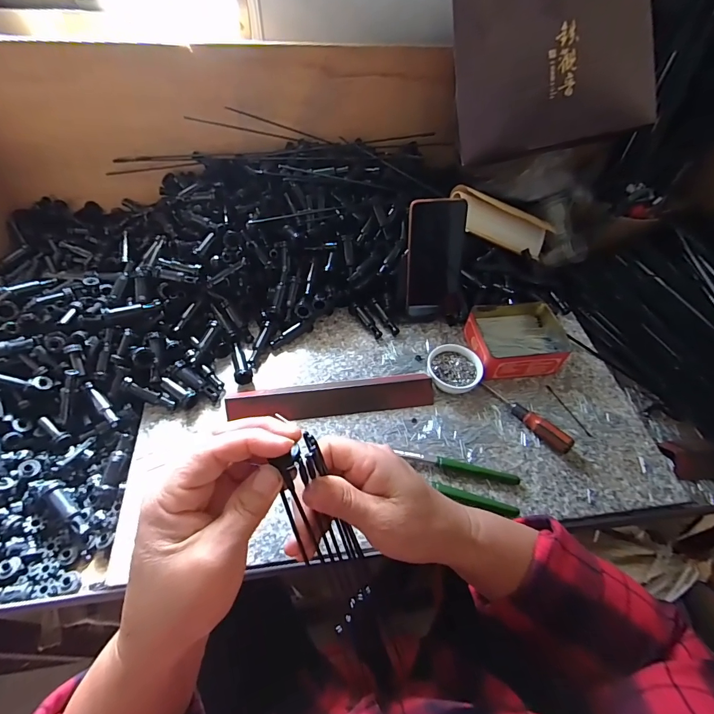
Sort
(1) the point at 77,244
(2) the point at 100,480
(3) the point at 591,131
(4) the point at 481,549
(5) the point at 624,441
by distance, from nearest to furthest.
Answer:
(4) the point at 481,549 < (2) the point at 100,480 < (5) the point at 624,441 < (3) the point at 591,131 < (1) the point at 77,244

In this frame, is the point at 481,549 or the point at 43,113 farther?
the point at 43,113

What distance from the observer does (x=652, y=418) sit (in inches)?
21.71

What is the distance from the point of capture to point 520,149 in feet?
1.934

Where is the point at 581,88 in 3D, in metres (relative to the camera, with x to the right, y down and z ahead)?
(0.311, -0.372, 0.539)

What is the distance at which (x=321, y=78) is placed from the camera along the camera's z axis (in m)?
0.595

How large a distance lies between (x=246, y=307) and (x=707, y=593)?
1.290m

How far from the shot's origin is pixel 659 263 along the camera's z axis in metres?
0.615

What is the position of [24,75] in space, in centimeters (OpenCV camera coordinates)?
(-47.5, -40.4, 57.5)

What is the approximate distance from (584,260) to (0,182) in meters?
0.963

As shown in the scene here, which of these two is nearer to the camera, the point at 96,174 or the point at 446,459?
the point at 446,459

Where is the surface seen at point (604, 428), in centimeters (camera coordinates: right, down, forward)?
(32.6, 9.3, 51.3)

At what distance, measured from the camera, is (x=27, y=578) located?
1.302 feet

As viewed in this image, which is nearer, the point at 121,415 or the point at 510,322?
the point at 121,415

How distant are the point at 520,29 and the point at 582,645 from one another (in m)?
0.688

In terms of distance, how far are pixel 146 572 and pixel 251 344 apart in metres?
0.397

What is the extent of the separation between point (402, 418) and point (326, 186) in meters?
0.372

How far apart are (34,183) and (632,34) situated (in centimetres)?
92.8

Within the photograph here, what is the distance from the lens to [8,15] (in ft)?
2.141

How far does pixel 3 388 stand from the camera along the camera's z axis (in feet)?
1.504

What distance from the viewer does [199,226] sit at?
0.584m

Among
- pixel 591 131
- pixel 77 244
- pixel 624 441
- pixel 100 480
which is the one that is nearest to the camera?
pixel 100 480

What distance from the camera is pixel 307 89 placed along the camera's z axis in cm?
60.9
